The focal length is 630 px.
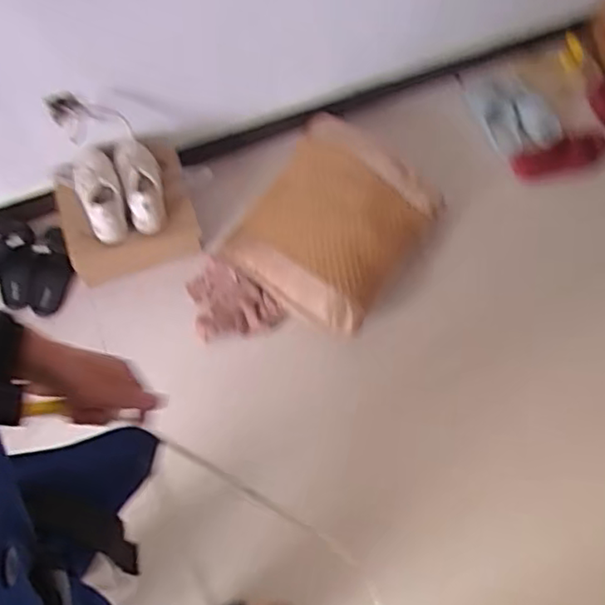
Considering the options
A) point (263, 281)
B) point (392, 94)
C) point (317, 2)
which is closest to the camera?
point (317, 2)

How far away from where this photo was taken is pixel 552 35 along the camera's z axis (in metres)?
2.067

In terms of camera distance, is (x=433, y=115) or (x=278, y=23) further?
(x=433, y=115)

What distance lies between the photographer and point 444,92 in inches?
79.22

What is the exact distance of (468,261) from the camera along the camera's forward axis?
1.895 m

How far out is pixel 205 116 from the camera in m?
1.673

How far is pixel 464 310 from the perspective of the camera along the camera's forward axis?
4.864ft

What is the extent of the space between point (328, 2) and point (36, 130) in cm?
76.4

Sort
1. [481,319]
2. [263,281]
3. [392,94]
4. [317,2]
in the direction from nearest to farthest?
[317,2]
[481,319]
[263,281]
[392,94]

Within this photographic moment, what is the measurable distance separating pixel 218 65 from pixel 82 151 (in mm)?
416

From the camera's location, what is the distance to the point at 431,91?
2.028m

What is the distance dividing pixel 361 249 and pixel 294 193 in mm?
245

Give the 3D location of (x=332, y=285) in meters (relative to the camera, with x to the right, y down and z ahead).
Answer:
(0.073, -0.042, 1.555)

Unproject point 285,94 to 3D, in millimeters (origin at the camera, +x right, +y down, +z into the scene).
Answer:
(-44, -543, 1640)

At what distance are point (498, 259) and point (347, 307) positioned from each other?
0.613 metres

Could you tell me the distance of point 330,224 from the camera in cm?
168.2

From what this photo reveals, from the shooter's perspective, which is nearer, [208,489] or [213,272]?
[208,489]

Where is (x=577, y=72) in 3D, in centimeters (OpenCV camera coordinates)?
(84.4, -70.4, 192.8)

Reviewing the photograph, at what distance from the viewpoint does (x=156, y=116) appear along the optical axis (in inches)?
64.13

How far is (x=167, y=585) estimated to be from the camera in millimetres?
1288

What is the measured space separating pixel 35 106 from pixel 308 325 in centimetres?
83.6

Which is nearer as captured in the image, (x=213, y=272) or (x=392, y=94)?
(x=213, y=272)

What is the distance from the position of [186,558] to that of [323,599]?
0.301 metres
